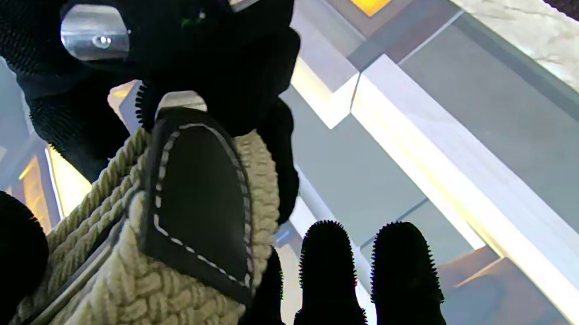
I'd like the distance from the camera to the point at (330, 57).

It's 504 millimeters away.

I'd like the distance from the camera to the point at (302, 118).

It's 492 millimeters away.

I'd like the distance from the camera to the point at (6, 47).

It's 126 millimeters away.

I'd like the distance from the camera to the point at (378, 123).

It's 451 millimeters away.

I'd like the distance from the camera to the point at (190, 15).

It's 80 millimeters away.

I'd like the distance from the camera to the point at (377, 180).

It's 430 millimeters away.

